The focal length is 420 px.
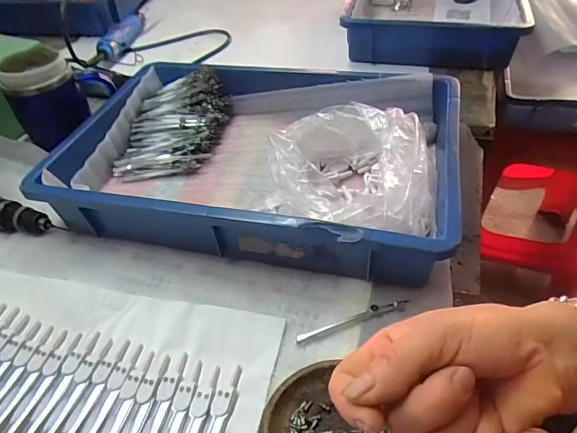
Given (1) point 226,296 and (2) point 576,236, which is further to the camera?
(2) point 576,236

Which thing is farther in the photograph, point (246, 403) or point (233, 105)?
point (233, 105)

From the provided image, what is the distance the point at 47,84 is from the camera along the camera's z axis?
538 mm

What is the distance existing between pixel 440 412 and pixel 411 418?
0.014 m

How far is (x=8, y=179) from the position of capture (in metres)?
0.564

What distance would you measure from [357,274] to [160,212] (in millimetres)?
194

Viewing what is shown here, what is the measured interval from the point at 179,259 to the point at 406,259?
0.760ft

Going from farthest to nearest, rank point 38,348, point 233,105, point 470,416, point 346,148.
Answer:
1. point 233,105
2. point 346,148
3. point 38,348
4. point 470,416

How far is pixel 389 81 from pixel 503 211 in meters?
1.045

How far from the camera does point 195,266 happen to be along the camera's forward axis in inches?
17.11

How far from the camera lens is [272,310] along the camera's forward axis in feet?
1.270

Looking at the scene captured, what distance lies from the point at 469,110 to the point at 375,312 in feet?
1.219

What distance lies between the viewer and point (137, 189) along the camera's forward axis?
1.746 feet

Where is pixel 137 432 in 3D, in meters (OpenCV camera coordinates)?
(-0.114, 0.164, 0.320)

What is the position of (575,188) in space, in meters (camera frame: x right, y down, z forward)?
(0.827, -0.081, 1.216)

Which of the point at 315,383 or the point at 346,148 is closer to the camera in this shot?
the point at 315,383

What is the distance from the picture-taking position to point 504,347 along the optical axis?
21.1 cm

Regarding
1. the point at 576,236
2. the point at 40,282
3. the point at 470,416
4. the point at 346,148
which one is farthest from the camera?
the point at 576,236

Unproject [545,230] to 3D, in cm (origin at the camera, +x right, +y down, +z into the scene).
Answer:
(78.7, 4.2, 129.3)

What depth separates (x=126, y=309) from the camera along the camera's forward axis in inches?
15.85

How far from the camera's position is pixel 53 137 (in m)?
0.581

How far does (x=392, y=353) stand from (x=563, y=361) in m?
0.094

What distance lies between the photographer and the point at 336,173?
1.626 ft
